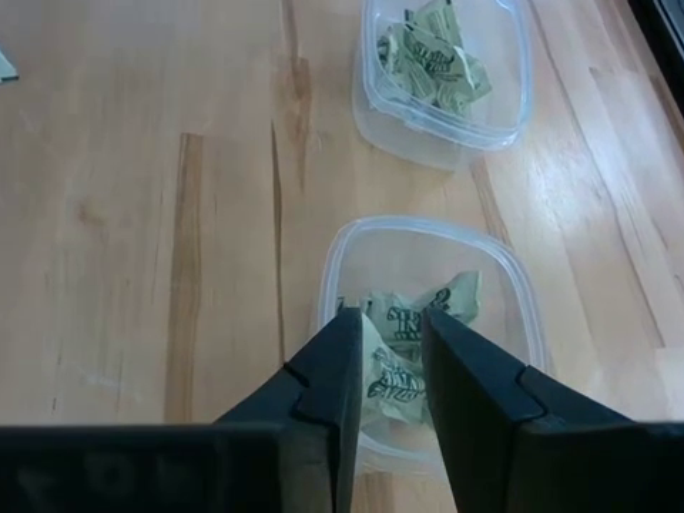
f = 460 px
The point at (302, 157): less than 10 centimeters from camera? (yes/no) no
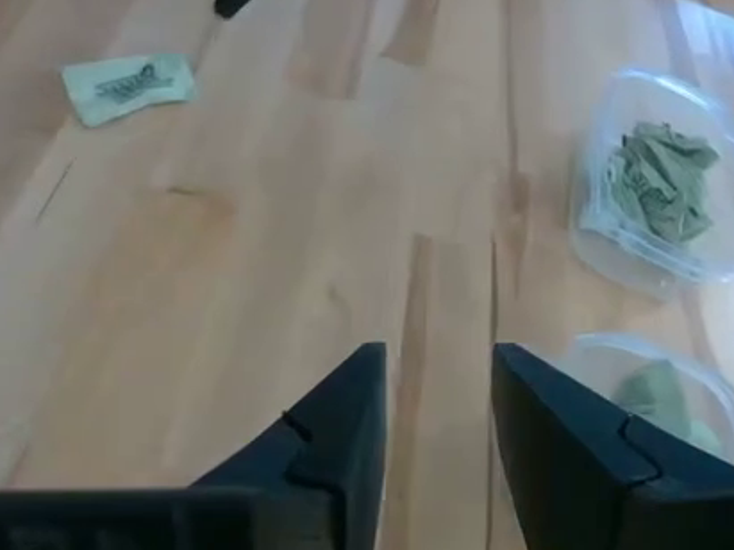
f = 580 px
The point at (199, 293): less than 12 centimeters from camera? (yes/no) no
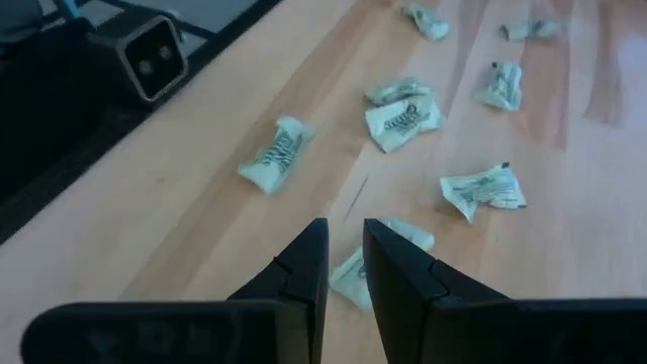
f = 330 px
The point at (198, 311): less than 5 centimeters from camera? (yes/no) yes
